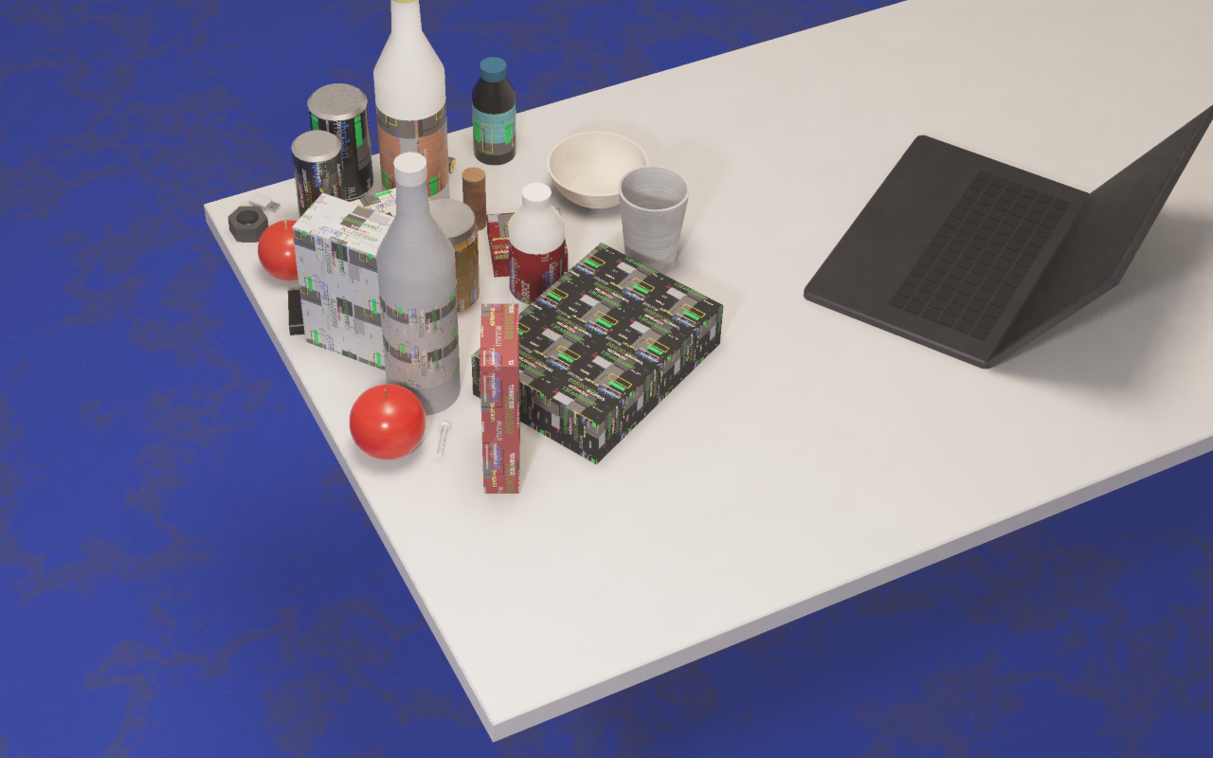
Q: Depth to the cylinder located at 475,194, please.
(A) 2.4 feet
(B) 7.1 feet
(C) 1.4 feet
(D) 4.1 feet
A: (B) 7.1 feet
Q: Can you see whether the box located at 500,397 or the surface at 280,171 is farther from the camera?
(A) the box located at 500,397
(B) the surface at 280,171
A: (B) the surface at 280,171
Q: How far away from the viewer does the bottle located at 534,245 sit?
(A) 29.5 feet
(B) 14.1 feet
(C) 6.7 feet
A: (C) 6.7 feet
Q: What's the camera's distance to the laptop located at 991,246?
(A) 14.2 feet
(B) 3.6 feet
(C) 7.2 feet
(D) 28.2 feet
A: (C) 7.2 feet
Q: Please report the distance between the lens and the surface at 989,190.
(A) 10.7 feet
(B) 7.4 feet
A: (B) 7.4 feet
